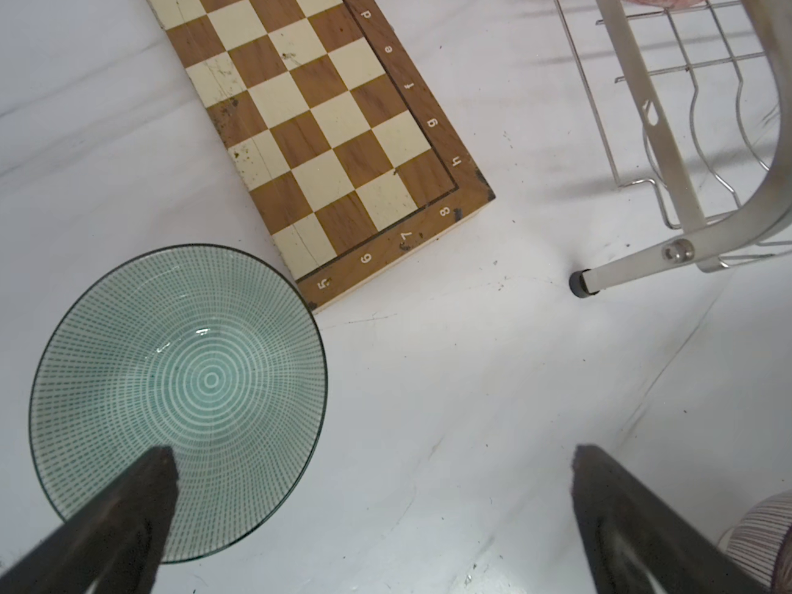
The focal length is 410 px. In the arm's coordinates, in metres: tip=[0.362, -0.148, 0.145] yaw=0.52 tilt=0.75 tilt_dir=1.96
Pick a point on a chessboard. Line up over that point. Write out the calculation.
Chessboard: at (354, 165)
Spot straight below the gripper: (341, 410)
Error right in the picture ≈ 0.003 m
Error up in the picture ≈ 0.123 m
Picture right, in the arm's axes = (cos(yaw), sin(yaw)) = (cos(0.52), sin(0.52)) = (0.868, 0.497)
Picture up, in the arm's axes = (-sin(yaw), cos(yaw)) = (-0.497, 0.868)
Move = error right × picture right + error up × picture up = 0.003 × (0.868, 0.497) + 0.123 × (-0.497, 0.868) = (-0.059, 0.108) m
Goal = tip + move = (0.362, -0.148) + (-0.059, 0.108) = (0.303, -0.040) m
Length of the move = √((-0.059)² + 0.108²) = 0.123 m
Lined up before moving (within 0.02 m)? 0.123 ≥ 0.02, so no
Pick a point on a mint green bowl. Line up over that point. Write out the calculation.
Mint green bowl: at (183, 353)
Spot straight below the gripper: (341, 410)
Error right in the picture ≈ -0.082 m
Error up in the picture ≈ 0.028 m
Picture right, in the arm's axes = (cos(yaw), sin(yaw)) = (cos(0.52), sin(0.52)) = (0.868, 0.497)
Picture up, in the arm's axes = (-sin(yaw), cos(yaw)) = (-0.497, 0.868)
Move = error right × picture right + error up × picture up = -0.082 × (0.868, 0.497) + 0.028 × (-0.497, 0.868) = (-0.085, -0.016) m
Goal = tip + move = (0.362, -0.148) + (-0.085, -0.016) = (0.277, -0.164) m
Length of the move = √((-0.085)² + (-0.016)²) = 0.086 m
Lined up before moving (within 0.02 m)? 0.086 ≥ 0.02, so no
